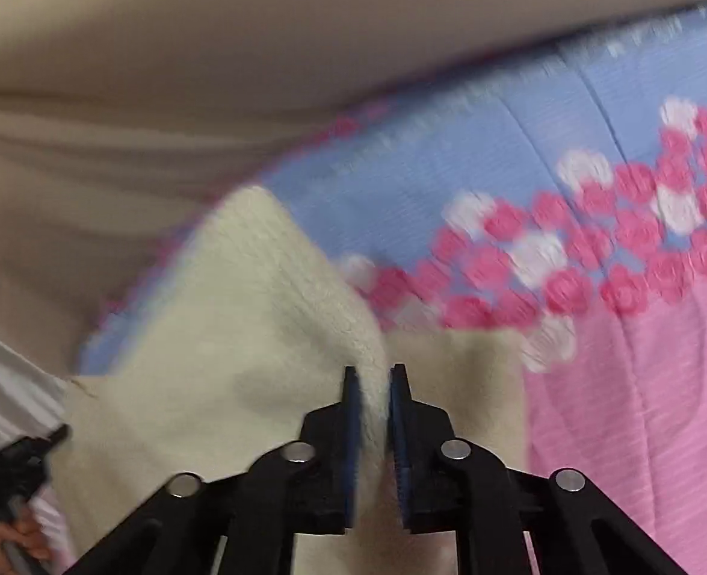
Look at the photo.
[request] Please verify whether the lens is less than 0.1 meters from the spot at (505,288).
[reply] No.
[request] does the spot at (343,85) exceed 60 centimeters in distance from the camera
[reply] No.
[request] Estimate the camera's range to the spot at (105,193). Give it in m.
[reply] 0.463
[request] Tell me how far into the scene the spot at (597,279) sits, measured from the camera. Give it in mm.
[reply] 182
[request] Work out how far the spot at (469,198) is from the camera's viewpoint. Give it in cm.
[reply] 25.6
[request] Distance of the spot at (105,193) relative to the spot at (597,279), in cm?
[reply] 61.0
